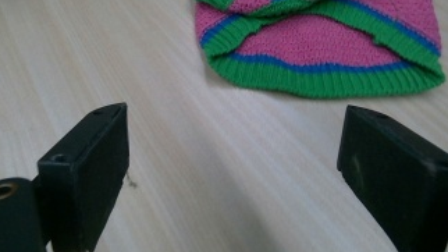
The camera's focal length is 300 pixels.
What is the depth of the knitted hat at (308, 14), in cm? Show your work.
Real span ≈ 15.9 cm
Endpoints: (196, 14), (434, 14)
Span in the image = 434 - 196 = 238 px
Distance = focal length · real span / span in the image = 300 · 15.9 / 238 = 20.0 cm
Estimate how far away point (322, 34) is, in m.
0.200
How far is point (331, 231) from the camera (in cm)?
14.7
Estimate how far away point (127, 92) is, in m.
0.191
